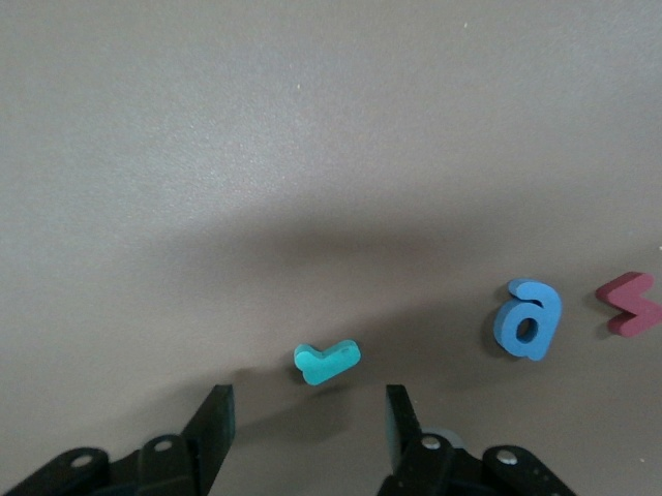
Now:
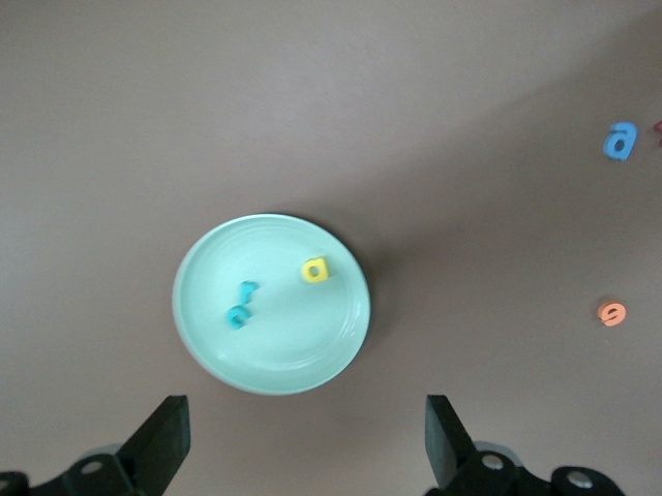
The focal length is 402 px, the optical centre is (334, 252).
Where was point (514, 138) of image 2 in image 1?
[296, 295]
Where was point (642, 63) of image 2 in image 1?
[571, 161]
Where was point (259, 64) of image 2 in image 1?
out of view
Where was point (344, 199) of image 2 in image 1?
out of view
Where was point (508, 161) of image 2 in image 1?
[282, 344]
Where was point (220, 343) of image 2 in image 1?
out of view
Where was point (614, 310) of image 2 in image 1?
out of view
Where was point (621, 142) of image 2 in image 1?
[530, 321]
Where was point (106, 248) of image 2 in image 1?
out of view
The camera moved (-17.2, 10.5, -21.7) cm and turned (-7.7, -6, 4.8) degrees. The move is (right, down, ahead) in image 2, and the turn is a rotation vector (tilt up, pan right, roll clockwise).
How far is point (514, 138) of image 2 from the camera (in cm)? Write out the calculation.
Match in image 1: (296, 295)
Lens distortion: small
Corrected for the turn = (296, 295) rotated by (7.7, 6, -4.8) degrees = (340, 242)
Parallax in x = 340 - 514 = -174 px
Pixels from centre = 340 - 334 = 6 px
Depth = (focal length · move right - pixels from centre · move ahead) / parallax = (402 · (-17.2) - 6 · (-21.7)) / (-174) = (-6914.4 - (-130.2)) / (-174) = -6784.2 / (-174) = 39.0 cm
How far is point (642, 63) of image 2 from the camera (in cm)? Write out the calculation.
Match in image 1: (571, 161)
Lens distortion: small
Corrected for the turn = (571, 161) rotated by (7.7, 6, -4.8) degrees = (633, 69)
Parallax in x = 633 - 642 = -9 px, too small to triangulate
Depth ≈ 36.6 cm
